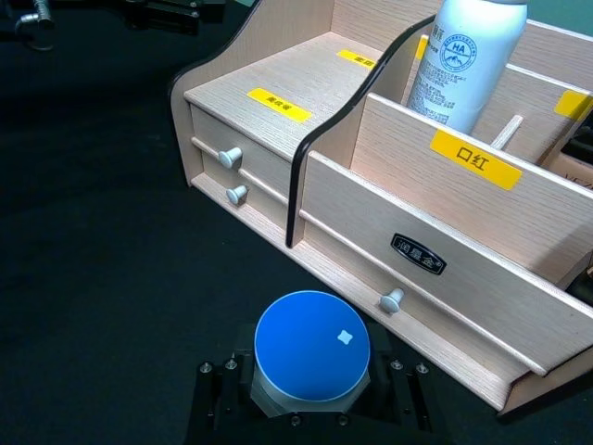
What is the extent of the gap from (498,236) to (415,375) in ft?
0.401

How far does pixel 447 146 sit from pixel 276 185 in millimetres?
107

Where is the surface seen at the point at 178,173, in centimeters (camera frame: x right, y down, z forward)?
(-10.1, -4.3, 31.8)

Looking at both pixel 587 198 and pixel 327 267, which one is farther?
pixel 327 267

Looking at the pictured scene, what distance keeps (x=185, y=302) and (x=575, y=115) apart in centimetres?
26.0

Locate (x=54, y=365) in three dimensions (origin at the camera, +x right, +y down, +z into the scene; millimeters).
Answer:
(-137, 82, 206)

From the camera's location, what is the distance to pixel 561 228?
0.622ft

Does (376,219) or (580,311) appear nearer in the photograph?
(580,311)

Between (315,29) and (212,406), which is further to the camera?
(315,29)

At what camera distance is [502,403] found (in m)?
0.202

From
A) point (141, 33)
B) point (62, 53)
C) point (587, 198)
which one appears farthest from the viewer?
point (141, 33)

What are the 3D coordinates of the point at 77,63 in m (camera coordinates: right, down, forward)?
(-0.261, -0.192, 0.435)

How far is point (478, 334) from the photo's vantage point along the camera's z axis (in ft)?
0.639

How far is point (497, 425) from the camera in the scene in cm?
20.1

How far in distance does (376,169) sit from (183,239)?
148mm

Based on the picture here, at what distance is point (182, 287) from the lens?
0.243 metres

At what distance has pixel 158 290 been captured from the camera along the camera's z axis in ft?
0.790

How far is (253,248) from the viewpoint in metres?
0.268

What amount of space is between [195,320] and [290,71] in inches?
7.70

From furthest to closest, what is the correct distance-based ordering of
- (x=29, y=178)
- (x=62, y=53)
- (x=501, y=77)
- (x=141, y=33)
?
(x=141, y=33) → (x=62, y=53) → (x=29, y=178) → (x=501, y=77)

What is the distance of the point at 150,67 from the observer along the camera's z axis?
1.451 feet

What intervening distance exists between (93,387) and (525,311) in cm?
22.5

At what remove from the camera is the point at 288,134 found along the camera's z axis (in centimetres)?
22.8
